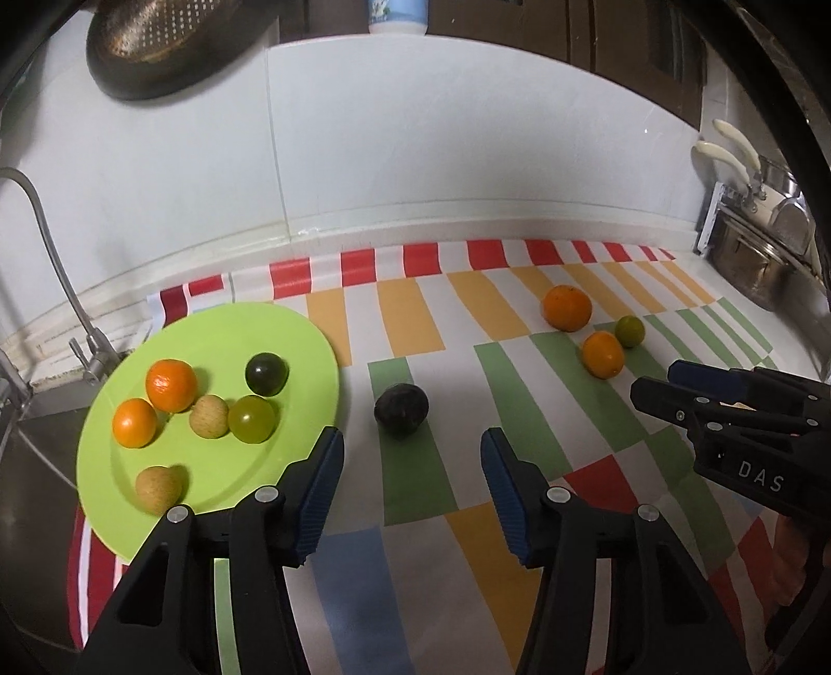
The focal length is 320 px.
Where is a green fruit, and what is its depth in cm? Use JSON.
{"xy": [630, 331], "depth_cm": 22.2}
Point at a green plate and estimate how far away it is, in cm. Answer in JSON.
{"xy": [217, 340], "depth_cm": 23.0}
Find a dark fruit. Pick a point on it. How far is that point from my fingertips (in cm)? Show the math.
Where the fingertips would meet: at (411, 435), depth: about 13.1 cm
Dark fruit: at (402, 406), depth: about 16.8 cm
Forward = object depth - fingertip depth = 16.8 - 13.1 = 3.7 cm
Right of the fingertips: about -0.5 cm
Down from the fingertips: about -0.6 cm
Distance = sqrt(forward^2 + right^2 + down^2) = sqrt(3.7^2 + (-0.5)^2 + (-0.6)^2) = 3.8 cm
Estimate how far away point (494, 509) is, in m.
0.144
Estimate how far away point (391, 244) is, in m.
0.318
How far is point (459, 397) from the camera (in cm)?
20.0
